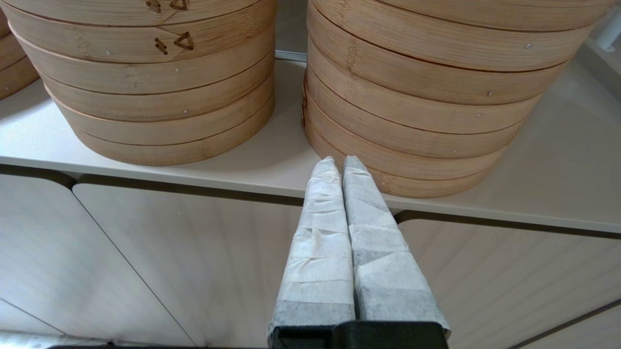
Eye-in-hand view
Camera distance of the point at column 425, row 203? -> approximately 12.6 inches
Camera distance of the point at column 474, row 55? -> approximately 8.2 inches
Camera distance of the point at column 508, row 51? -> approximately 8.1 inches
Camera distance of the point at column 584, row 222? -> approximately 12.6 inches
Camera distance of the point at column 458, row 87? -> approximately 9.0 inches
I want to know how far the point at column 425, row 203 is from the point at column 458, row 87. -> approximately 5.1 inches
